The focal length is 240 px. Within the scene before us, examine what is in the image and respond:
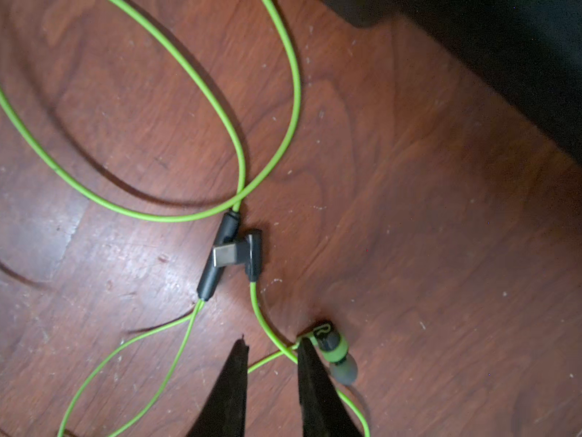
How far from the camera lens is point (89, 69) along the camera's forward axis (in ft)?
0.26

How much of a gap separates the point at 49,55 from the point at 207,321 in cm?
10.8

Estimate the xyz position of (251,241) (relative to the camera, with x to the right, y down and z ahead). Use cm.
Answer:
(-1.6, 0.8, 9.4)

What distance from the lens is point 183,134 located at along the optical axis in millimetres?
87

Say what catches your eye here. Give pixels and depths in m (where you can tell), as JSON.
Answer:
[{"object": "earbud", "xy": [334, 352]}, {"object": "silver-tipped plug", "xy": [236, 256], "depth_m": 0.092}]

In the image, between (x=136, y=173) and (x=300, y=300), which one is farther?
(x=300, y=300)

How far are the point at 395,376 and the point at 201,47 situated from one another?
6.29 inches

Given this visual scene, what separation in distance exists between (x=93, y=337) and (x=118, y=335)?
1.1 cm

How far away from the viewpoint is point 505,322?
127 millimetres

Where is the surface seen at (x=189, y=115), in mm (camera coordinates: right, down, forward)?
(-37, -35, 86)

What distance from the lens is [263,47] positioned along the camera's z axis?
8.3 centimetres

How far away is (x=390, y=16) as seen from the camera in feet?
0.28

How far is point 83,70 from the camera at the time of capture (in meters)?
0.08

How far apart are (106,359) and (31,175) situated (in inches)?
3.10

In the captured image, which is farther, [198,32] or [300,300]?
[300,300]

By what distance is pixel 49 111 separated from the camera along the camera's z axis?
3.13 inches

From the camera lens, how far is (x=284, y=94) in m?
0.09
